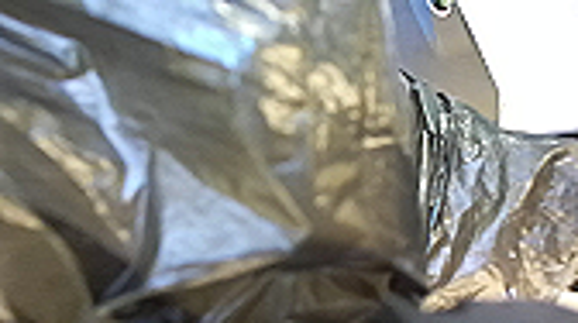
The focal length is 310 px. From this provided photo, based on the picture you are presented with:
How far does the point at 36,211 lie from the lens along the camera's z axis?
87 millimetres

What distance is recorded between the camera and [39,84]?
0.088 m

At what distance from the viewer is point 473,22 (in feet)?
1.907

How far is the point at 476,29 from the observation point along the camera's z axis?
583 mm

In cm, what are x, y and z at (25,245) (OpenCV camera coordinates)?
(-7.5, 2.4, 8.8)

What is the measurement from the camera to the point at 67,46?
0.088 meters

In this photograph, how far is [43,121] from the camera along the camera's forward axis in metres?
0.087

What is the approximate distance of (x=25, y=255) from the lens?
0.291ft

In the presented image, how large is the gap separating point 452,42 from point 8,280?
25.09 inches

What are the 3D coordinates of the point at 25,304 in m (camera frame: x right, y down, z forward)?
(-0.076, 0.041, 0.090)

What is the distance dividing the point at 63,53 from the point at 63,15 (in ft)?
0.033

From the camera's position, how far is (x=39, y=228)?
3.50 inches

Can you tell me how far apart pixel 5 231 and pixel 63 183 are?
0.021 m

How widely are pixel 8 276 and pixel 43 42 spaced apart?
67 millimetres
